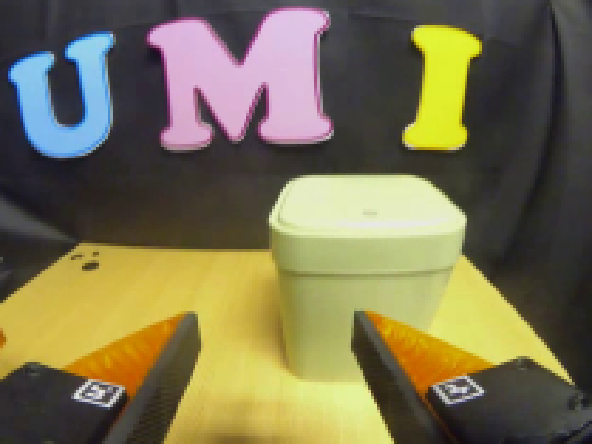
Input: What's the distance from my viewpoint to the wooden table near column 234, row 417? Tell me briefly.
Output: Approximately 31.9 cm.
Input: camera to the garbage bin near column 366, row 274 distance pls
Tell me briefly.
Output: Somewhere near 26.9 cm.
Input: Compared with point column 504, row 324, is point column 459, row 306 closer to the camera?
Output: No.
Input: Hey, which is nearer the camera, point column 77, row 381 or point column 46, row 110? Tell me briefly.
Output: That would be point column 77, row 381.
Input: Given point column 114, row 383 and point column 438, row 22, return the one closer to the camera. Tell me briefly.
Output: Point column 114, row 383 is in front.
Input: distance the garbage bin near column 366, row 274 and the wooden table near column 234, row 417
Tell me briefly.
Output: Roughly 28.4 cm in a straight line.
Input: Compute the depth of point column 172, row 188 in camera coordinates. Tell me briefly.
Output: Approximately 63.3 cm.
